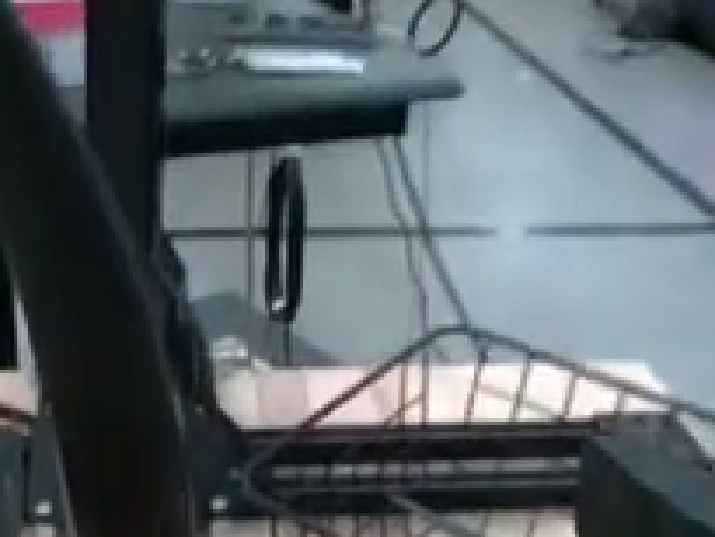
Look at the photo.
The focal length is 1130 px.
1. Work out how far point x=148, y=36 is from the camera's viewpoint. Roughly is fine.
Approximately 0.5 m.
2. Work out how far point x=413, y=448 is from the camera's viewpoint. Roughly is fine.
Approximately 0.8 m.
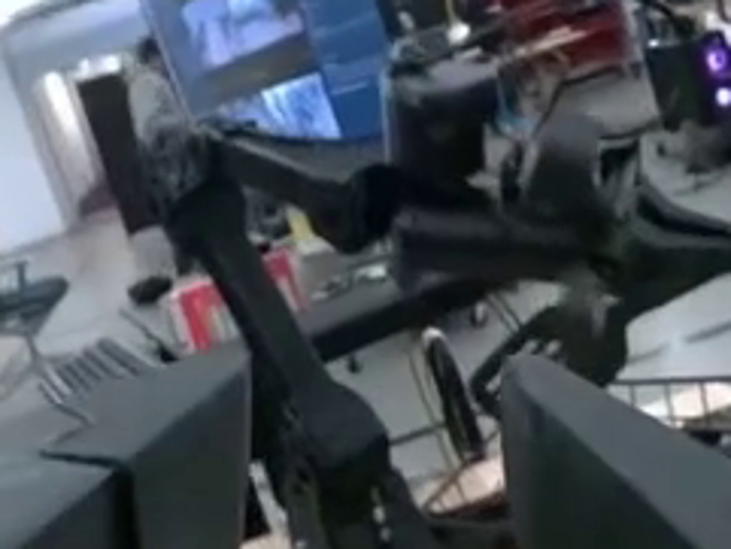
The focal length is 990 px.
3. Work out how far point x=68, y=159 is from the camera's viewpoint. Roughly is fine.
Approximately 4.8 m.
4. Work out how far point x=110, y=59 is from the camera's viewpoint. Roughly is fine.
Approximately 4.7 m.
